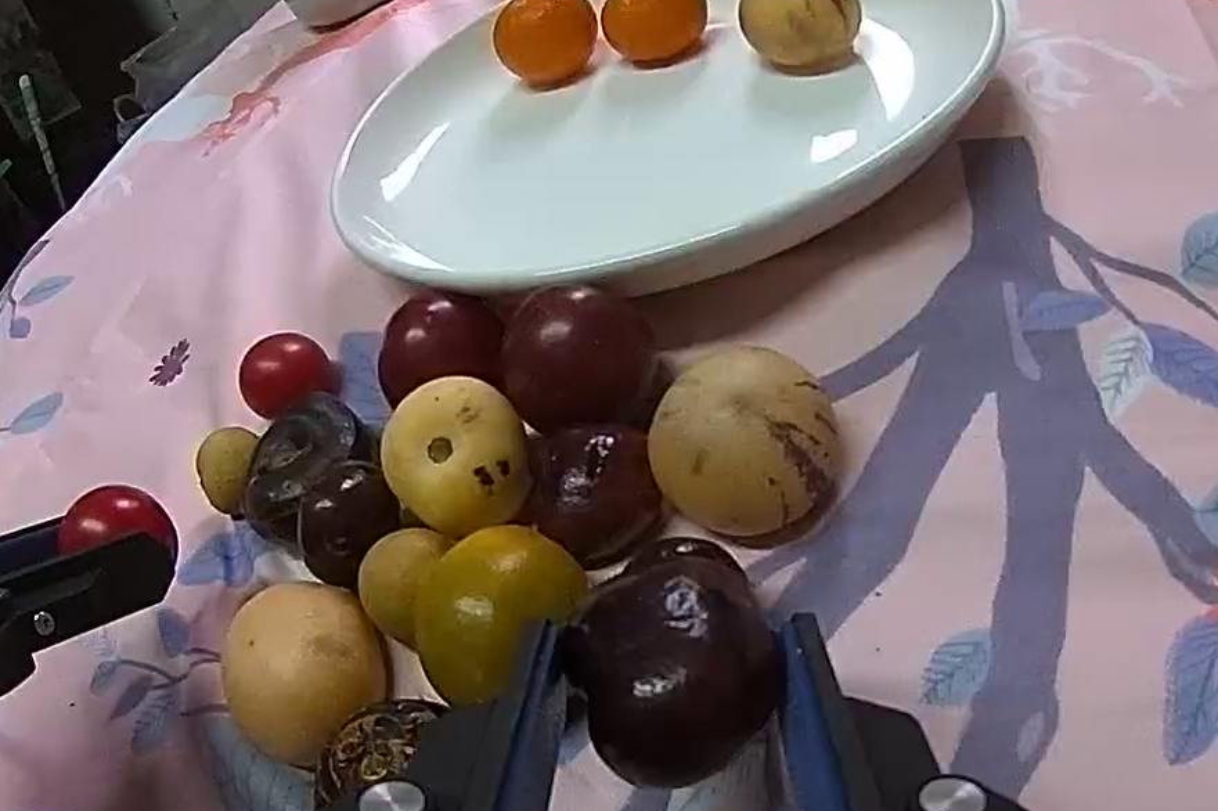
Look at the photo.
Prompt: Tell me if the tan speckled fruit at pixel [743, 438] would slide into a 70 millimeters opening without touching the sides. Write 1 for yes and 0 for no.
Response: 1

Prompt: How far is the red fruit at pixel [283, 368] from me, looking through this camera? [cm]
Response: 25.8 centimeters

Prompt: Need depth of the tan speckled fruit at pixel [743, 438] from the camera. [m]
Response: 0.174 meters

